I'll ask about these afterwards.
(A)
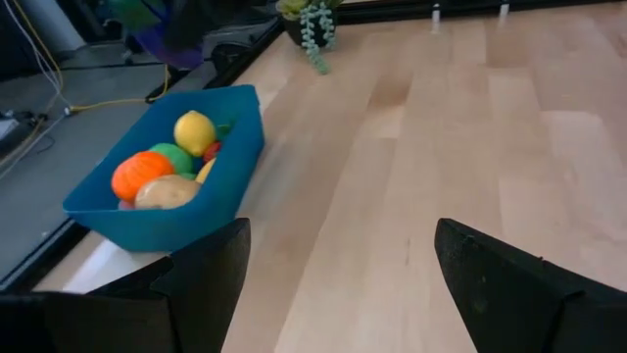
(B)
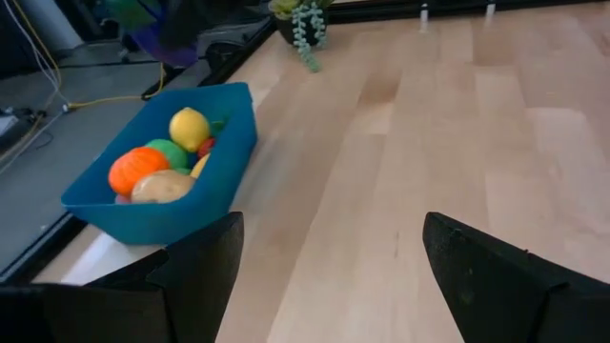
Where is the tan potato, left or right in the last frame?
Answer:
left
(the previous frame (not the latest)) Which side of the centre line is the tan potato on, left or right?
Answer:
left
